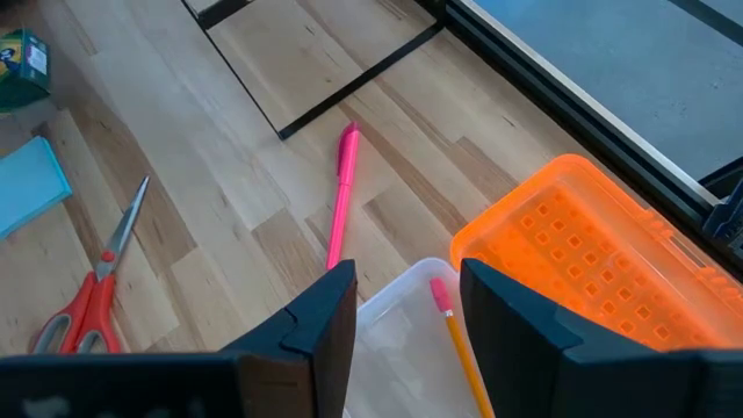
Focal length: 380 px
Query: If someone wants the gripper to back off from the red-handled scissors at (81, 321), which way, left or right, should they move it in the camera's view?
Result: right
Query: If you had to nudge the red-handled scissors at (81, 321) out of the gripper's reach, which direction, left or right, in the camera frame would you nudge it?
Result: left
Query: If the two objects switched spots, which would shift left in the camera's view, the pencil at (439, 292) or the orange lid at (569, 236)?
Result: the orange lid
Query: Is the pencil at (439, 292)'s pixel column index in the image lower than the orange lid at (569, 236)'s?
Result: yes
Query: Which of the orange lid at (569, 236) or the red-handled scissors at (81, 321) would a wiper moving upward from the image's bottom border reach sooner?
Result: the red-handled scissors
